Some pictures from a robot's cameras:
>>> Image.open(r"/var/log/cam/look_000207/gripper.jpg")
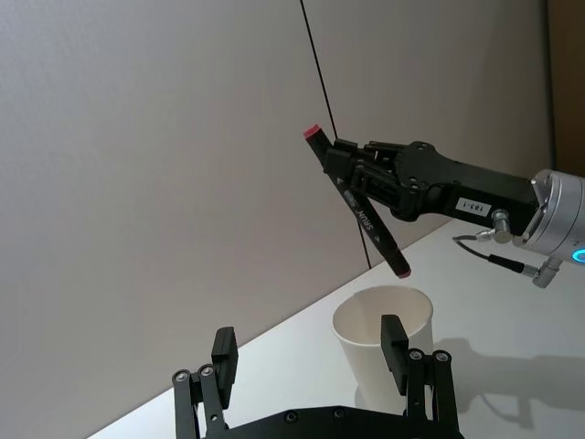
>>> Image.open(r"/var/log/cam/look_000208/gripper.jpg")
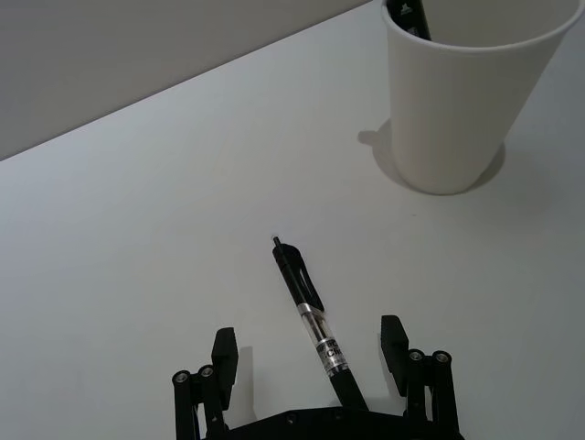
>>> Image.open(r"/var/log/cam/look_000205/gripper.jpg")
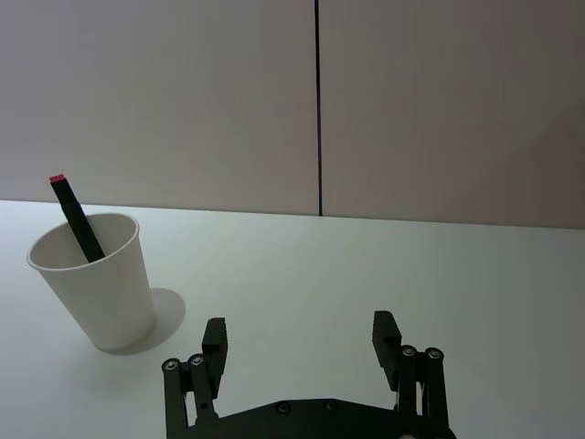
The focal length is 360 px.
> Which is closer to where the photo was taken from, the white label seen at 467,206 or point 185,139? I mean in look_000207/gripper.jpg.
the white label seen at 467,206
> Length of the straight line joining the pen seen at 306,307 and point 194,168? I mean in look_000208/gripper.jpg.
approximately 15.4 centimetres
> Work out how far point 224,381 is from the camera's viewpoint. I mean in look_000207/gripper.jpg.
approximately 15.4 centimetres
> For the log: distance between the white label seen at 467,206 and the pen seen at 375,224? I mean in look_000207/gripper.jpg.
approximately 6.5 centimetres
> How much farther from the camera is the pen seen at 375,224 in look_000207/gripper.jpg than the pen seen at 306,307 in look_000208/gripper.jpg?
8.0 centimetres
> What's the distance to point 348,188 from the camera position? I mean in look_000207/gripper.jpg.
approximately 26.0 centimetres
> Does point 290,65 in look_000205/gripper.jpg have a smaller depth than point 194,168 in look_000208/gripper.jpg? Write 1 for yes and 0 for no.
0
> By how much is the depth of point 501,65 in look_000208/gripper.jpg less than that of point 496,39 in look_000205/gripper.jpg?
21.4 centimetres
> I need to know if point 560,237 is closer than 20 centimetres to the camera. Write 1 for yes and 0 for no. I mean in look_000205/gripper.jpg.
0
